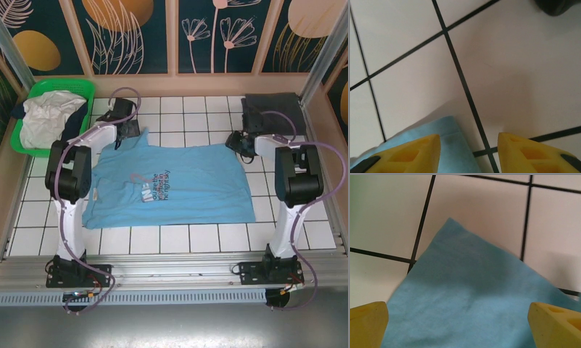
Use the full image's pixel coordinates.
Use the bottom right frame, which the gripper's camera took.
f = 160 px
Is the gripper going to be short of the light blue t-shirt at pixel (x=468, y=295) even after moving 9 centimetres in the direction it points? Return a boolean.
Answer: false
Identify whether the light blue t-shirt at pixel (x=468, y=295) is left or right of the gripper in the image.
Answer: right
